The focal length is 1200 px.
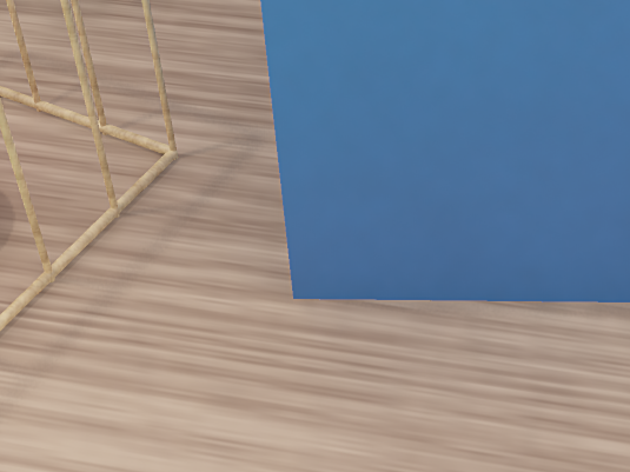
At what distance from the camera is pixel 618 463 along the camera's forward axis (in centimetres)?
51.6

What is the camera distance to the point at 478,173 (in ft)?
1.746

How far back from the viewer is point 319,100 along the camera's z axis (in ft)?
1.676

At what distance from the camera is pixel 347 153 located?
530 mm

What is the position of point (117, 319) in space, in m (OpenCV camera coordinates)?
(-0.096, 0.041, 0.596)

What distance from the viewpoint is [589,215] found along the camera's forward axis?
54.4cm

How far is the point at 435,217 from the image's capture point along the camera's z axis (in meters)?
0.552

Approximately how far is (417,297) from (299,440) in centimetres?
9.9

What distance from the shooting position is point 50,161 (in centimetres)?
68.7

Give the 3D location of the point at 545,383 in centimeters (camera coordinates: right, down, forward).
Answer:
(10.6, 6.8, 55.0)

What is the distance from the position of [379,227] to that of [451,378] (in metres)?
0.077

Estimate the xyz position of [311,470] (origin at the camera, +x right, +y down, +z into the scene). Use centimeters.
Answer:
(-0.1, 10.1, 52.5)

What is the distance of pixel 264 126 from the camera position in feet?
2.291

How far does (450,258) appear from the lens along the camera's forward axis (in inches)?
22.45
